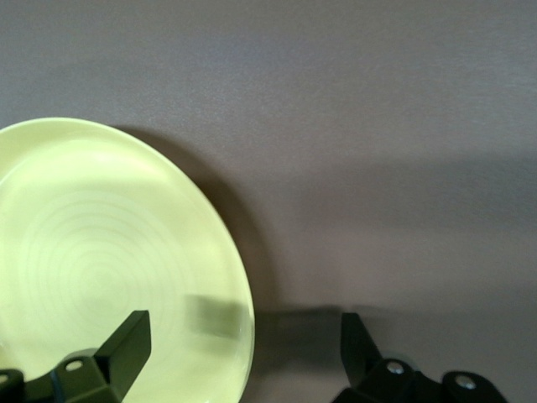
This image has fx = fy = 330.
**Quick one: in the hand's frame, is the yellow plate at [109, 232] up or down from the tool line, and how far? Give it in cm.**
Up by 4.4 cm.

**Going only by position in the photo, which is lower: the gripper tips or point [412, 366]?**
Point [412, 366].

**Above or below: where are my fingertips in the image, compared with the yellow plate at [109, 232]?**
Below.

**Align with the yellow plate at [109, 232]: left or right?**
Left.

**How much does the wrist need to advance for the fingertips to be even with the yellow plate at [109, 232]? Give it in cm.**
Around 0.8 cm.

